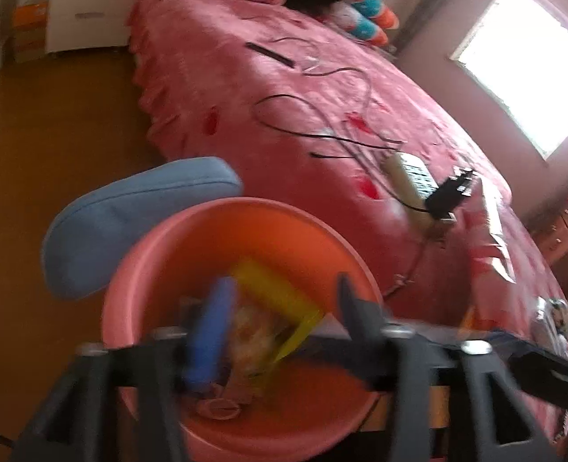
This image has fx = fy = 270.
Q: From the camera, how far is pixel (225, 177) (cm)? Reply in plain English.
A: Depth: 29.4 centimetres.
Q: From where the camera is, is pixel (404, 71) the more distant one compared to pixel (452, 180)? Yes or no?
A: yes
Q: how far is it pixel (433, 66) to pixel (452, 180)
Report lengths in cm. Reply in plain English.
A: Around 274.3 centimetres.
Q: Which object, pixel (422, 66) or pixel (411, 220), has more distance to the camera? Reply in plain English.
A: My answer is pixel (422, 66).
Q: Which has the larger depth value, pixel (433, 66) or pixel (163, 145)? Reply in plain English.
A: My answer is pixel (433, 66).
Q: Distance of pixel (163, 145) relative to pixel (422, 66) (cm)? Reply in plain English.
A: Somewhere around 284.0 centimetres.
